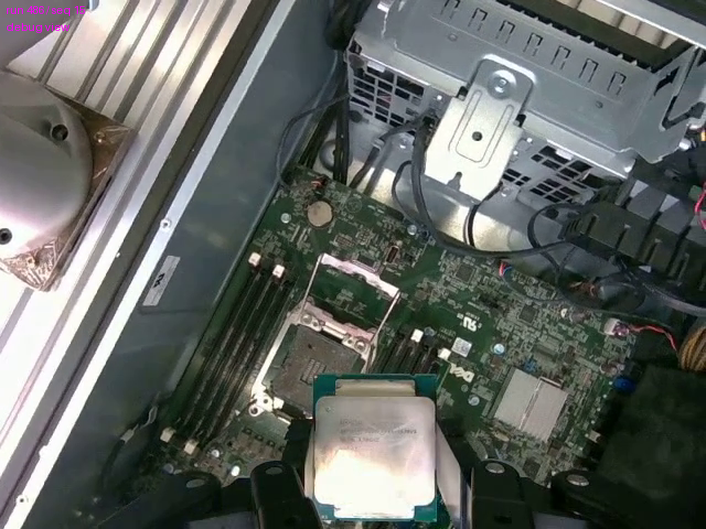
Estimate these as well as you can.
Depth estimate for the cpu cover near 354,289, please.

34.4 cm.

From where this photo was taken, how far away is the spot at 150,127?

38.1 cm.

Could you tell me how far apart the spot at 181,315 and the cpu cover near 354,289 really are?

12.9 cm.

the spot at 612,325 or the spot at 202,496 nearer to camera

The spot at 202,496.

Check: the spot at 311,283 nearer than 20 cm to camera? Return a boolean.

False

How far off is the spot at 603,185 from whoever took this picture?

28.7 cm.

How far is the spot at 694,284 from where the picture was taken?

26.7 cm.

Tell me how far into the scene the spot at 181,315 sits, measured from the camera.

28.9 cm.

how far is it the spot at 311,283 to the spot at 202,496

24.7 cm.

